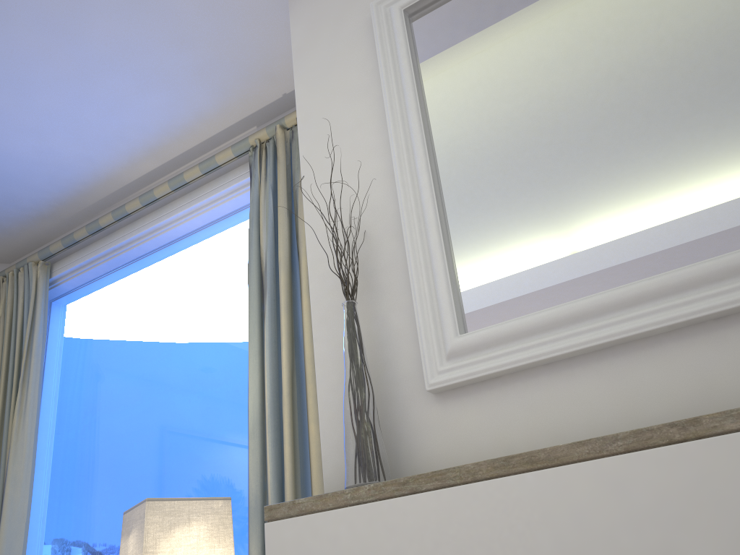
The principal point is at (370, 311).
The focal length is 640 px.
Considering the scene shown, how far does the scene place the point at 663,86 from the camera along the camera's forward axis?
1.06 m

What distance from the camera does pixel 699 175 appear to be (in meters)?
0.99

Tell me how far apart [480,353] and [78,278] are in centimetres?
208

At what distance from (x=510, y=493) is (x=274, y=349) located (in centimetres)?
100

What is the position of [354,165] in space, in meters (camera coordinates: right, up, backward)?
(-0.03, 0.32, -1.40)

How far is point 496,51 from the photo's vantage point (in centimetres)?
127

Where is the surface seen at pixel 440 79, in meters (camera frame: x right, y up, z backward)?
(0.15, 0.48, -1.33)

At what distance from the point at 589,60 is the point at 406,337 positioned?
60 cm

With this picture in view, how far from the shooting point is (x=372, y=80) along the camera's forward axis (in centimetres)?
145

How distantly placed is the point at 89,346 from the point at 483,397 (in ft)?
6.30

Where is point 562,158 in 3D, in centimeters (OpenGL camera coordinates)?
(34, 27, -112)

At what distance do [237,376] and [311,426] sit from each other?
1.72 feet

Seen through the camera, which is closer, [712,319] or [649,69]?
[712,319]

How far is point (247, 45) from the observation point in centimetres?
191

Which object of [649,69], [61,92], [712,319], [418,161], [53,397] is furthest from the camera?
[53,397]

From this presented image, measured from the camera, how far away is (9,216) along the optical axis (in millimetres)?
2555

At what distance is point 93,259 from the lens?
8.31 feet

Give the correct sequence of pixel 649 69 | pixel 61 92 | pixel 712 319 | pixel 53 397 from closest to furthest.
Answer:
pixel 712 319, pixel 649 69, pixel 61 92, pixel 53 397

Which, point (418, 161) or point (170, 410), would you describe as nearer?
point (418, 161)

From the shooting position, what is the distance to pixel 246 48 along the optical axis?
1.92m

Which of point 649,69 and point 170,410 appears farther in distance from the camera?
point 170,410

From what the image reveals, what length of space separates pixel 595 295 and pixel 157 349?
1705 mm

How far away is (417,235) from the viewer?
47.8 inches
